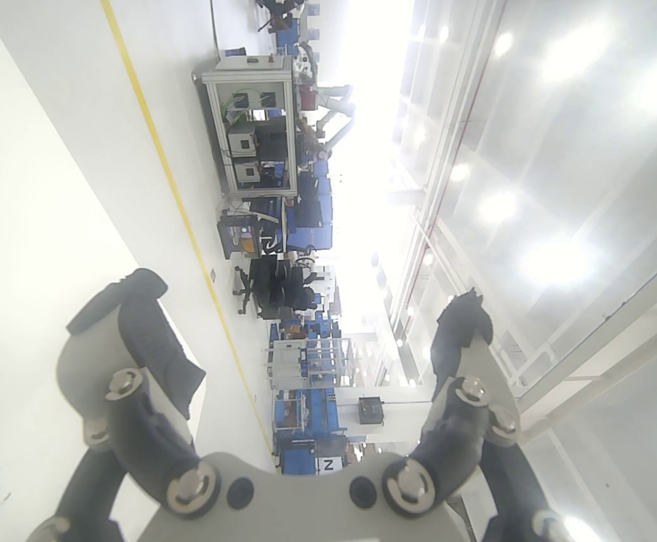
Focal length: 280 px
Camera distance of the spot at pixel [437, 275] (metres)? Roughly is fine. 7.3 m.
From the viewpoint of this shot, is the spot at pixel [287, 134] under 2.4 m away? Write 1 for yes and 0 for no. 0
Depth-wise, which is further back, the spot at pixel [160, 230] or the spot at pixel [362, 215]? The spot at pixel [362, 215].
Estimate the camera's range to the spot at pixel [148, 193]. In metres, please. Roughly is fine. 1.8 m.
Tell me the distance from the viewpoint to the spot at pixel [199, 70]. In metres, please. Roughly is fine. 2.8 m.
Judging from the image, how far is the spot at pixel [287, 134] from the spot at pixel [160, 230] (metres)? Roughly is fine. 1.9 m.
